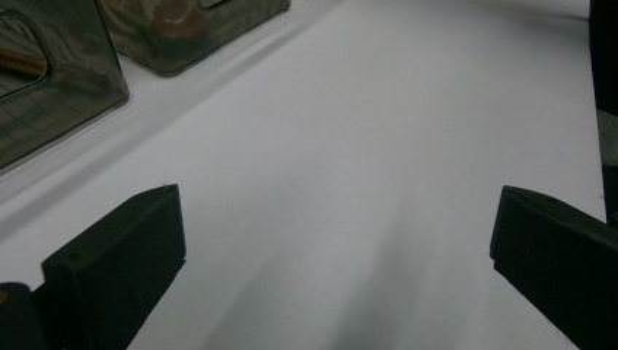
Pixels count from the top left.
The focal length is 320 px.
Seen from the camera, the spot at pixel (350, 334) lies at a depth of 12 cm.
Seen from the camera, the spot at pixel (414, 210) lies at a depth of 16 cm.
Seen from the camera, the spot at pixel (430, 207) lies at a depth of 16 cm.
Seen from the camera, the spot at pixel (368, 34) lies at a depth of 27 cm.
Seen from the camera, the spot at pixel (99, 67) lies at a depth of 16 cm.
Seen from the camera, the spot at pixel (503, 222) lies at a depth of 8 cm.
